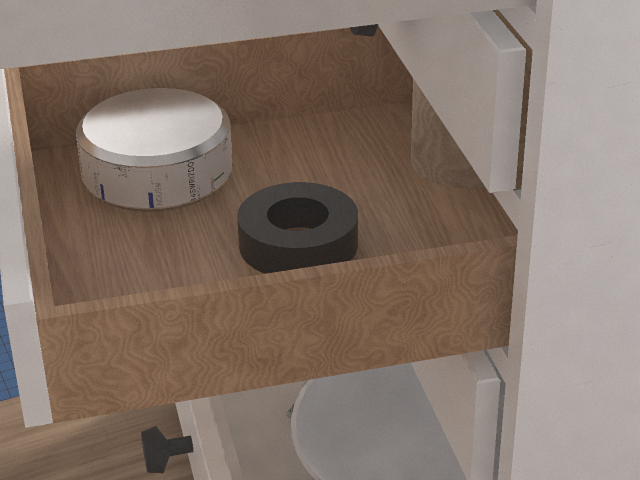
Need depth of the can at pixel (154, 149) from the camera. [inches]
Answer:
Around 28.9 in.
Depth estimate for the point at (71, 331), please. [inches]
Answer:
Around 23.1 in.
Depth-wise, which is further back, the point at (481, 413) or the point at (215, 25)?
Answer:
The point at (481, 413).
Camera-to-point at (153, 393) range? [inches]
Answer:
Around 24.2 in.
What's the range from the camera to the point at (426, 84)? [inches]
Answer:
Around 26.2 in.
